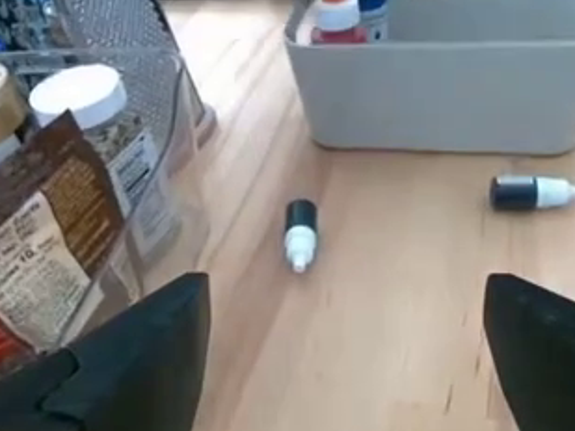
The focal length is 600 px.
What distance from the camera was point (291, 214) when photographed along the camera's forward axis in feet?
1.13

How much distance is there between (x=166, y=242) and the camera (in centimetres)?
34.4

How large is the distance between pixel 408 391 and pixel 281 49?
355mm

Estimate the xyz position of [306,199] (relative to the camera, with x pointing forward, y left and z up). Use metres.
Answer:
(0.378, -0.012, 0.010)

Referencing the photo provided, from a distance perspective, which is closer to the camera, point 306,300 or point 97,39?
point 306,300

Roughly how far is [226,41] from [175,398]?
20.35 inches

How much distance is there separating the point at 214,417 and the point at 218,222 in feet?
0.43

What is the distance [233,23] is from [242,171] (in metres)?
0.25

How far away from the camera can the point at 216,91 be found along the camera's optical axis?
1.635 ft

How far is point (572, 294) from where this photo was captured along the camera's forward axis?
0.965 feet

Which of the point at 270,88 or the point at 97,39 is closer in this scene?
the point at 97,39

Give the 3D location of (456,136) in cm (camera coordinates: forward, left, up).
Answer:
(36.9, -10.5, 4.9)

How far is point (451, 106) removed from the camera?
1.152 feet

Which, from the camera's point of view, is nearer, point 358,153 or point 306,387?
point 306,387

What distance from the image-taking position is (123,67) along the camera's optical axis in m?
0.34

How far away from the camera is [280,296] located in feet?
1.06

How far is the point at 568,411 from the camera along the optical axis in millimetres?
80
